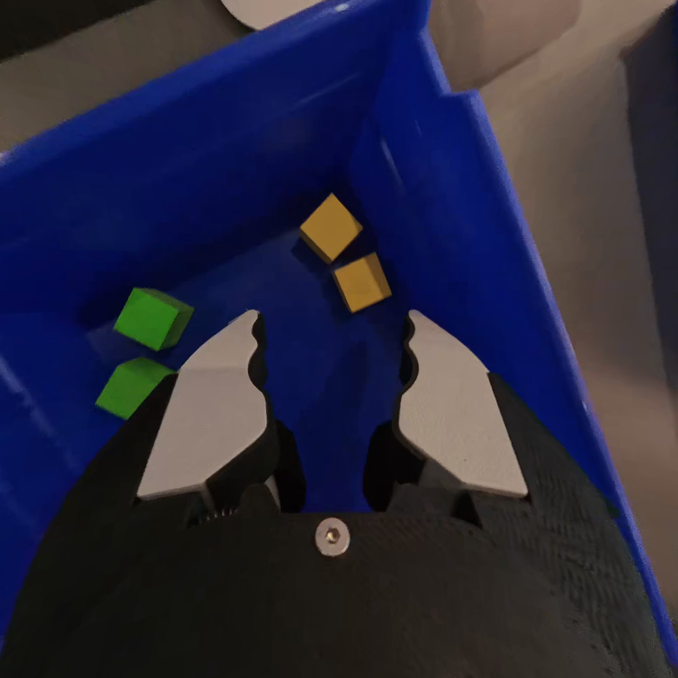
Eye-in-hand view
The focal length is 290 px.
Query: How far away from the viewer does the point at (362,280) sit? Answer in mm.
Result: Looks like 163 mm.
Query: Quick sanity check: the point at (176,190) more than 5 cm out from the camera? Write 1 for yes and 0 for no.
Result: 1
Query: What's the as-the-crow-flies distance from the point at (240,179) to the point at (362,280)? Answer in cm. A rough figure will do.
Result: Around 8 cm.
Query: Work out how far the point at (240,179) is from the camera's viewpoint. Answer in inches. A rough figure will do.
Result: Its depth is about 5 in.
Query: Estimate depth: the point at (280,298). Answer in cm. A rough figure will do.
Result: 19 cm, roughly.
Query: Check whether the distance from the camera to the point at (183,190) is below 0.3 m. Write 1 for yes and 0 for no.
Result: 1
